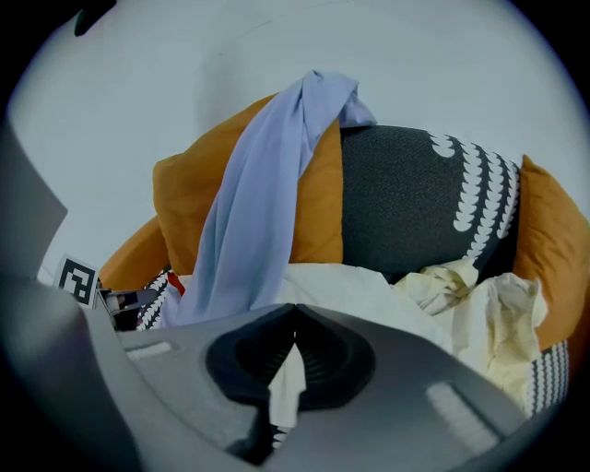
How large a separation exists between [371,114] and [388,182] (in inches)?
4.66

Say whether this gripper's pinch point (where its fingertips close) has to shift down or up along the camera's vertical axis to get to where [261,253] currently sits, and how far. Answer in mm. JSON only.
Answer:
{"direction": "up", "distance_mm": 34}

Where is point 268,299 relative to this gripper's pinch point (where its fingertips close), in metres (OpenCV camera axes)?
(-0.024, 0.020, 0.045)

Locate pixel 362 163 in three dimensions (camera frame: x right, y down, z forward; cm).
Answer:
(11.1, -12.0, 20.3)

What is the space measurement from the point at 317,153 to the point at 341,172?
5.0cm

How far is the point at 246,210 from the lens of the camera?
0.14m

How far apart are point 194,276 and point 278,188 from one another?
0.20 meters

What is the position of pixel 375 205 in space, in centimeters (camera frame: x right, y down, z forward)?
(13.7, -5.3, 21.7)

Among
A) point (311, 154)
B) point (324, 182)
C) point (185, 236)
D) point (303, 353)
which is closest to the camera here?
point (303, 353)

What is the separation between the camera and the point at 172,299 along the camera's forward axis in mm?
272

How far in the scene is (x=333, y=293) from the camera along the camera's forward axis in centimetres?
18.0

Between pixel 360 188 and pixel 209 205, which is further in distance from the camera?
pixel 360 188

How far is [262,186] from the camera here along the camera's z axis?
134 mm

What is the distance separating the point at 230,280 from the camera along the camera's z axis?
16.3 centimetres

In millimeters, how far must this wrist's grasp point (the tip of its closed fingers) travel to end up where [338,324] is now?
47

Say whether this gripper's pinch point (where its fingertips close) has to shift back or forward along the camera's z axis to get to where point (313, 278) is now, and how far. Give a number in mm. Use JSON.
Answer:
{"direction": "forward", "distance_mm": 71}

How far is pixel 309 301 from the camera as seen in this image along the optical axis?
0.538 feet

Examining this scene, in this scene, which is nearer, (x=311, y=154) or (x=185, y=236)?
(x=311, y=154)

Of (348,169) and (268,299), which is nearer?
(268,299)

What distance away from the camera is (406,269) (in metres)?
0.24

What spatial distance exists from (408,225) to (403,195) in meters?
0.06

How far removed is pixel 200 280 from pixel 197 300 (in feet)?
0.12

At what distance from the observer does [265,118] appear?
0.13m

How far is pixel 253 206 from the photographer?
0.458 ft

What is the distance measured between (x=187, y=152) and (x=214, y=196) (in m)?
0.12

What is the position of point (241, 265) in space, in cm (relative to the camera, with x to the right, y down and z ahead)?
(-6.4, 3.4, 15.7)

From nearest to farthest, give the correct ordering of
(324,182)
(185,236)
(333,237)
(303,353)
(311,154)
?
1. (303,353)
2. (311,154)
3. (324,182)
4. (333,237)
5. (185,236)
